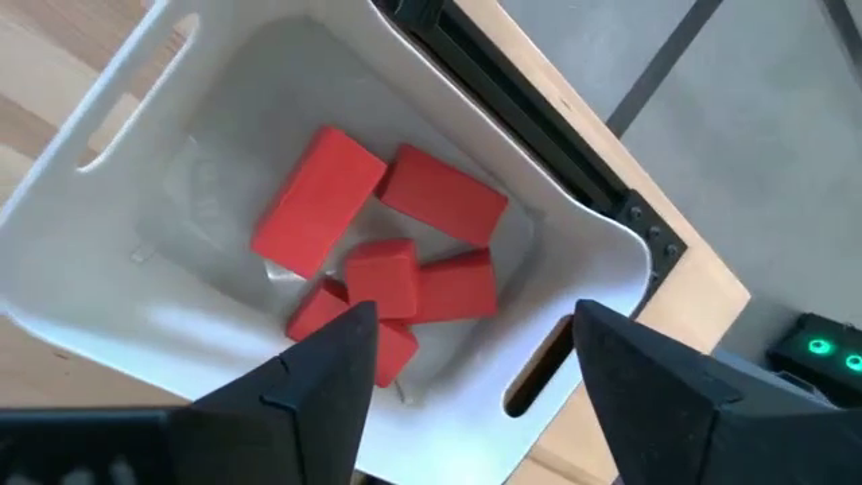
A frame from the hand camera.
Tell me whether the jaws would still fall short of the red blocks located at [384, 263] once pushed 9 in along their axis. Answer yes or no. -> No
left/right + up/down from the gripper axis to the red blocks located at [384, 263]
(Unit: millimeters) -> It's 37 mm to the left and 26 mm down.
